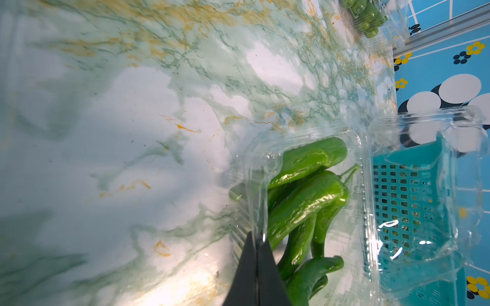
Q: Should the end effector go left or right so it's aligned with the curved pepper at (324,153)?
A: right
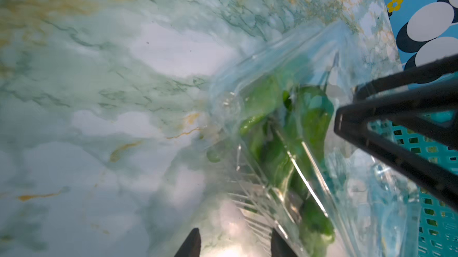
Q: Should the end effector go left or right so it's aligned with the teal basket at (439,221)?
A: right
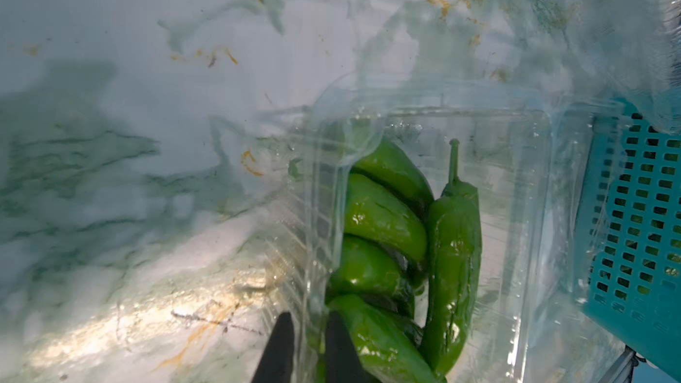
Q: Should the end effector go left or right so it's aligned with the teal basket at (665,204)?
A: right
